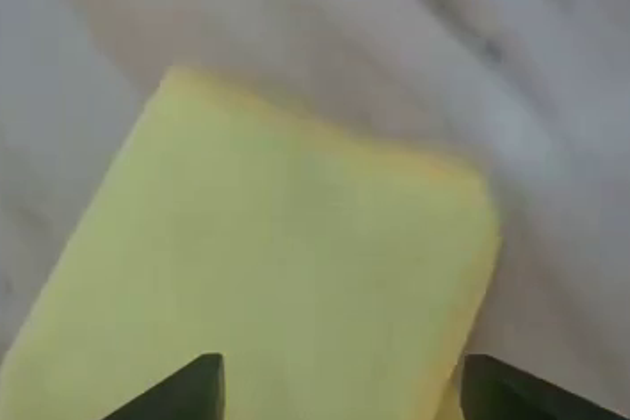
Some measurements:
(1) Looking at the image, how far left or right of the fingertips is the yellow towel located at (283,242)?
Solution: 0.5 inches to the left
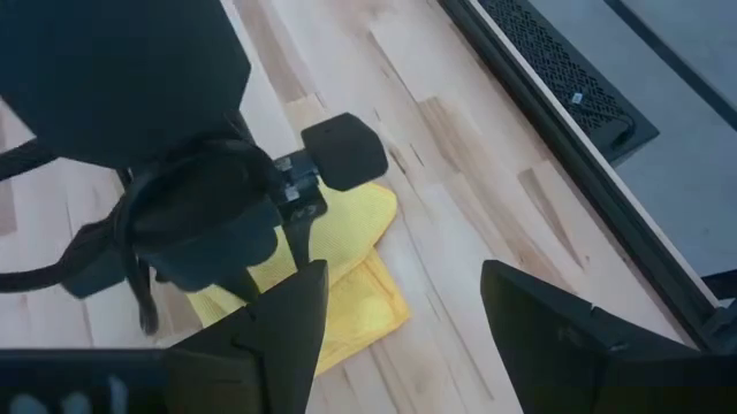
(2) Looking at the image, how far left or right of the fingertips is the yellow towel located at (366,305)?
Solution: 0.5 inches to the left
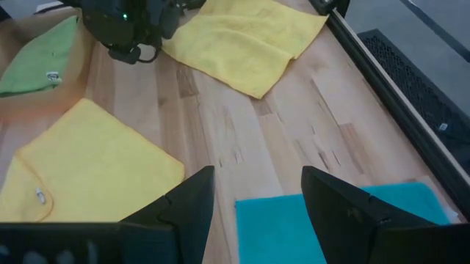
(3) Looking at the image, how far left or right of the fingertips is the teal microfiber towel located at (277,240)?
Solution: 1.8 inches to the right
